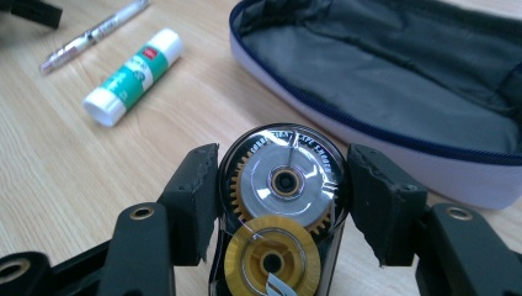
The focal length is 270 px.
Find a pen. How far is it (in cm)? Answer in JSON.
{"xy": [92, 35], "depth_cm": 26.7}
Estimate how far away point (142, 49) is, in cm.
21.4
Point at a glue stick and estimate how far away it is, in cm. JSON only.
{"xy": [107, 102], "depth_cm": 18.5}
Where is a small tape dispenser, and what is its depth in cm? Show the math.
Pixel: (283, 199)
Endpoints: (218, 206), (345, 217)
Apparent size = sqrt((345 - 218)**2 + (217 - 206)**2) = 127 px
True size ~ 4.2 cm
Distance from the camera = focal length * true size / apparent size = 270 * 4.2 / 127 = 8.9 cm
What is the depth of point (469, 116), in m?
0.176
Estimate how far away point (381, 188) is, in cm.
7.4
